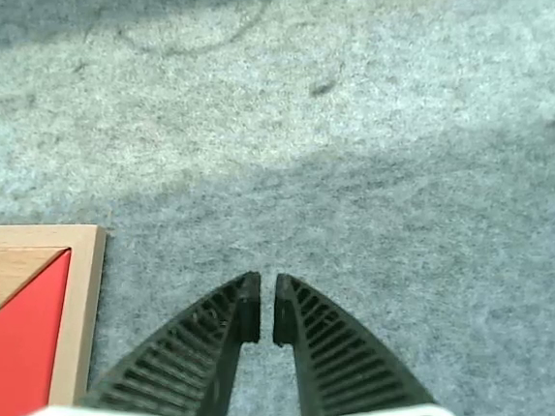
Please identify which of the point at (245, 99) and the point at (185, 408) is nearest the camera.

The point at (185, 408).

Along the optical axis, what's the offset from the point at (76, 290) to the point at (195, 32)? Round it.

Around 4 cm.

